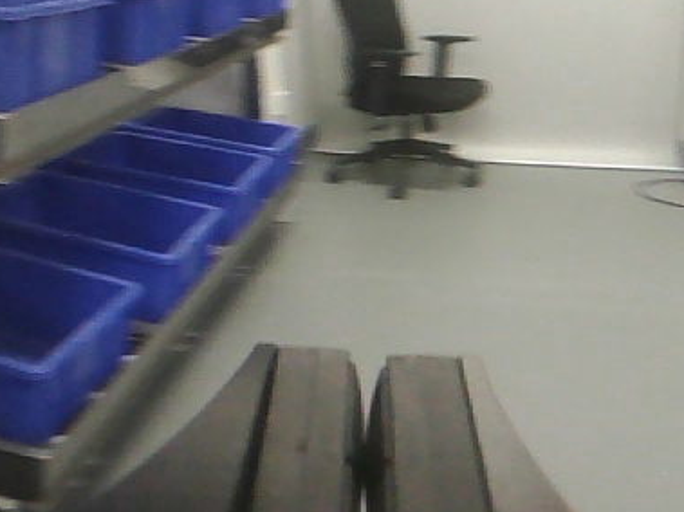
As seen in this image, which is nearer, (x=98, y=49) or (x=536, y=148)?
(x=98, y=49)

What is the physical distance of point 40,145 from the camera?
4.610 ft

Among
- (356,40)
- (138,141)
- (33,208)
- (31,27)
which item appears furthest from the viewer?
(356,40)

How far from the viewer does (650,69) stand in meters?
3.920

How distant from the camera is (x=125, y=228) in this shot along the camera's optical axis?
7.227 feet

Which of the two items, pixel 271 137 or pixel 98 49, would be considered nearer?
pixel 98 49

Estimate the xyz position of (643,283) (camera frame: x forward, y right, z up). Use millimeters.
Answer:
(2591, 864, -79)

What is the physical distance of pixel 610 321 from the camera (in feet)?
7.661

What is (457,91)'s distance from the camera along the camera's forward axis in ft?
12.122

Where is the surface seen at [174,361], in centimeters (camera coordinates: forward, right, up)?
(220.3, -40.9, -25.6)

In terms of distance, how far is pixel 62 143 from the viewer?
145.6cm

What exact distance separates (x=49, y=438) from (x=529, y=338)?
123.1 cm

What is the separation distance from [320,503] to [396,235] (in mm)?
3005

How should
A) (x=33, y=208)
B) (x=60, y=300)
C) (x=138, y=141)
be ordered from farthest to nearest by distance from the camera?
(x=138, y=141) > (x=33, y=208) > (x=60, y=300)

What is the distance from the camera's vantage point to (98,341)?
5.153ft

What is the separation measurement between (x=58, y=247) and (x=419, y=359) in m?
1.895

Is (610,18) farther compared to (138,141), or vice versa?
(610,18)

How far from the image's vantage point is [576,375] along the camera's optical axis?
2.060 m

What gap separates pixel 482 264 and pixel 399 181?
0.961m

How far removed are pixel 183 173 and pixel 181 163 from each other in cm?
3.4

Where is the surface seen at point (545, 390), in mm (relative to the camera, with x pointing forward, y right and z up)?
(2003, 449, -296)

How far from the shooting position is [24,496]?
143.0 cm

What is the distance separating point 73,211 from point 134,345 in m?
0.577
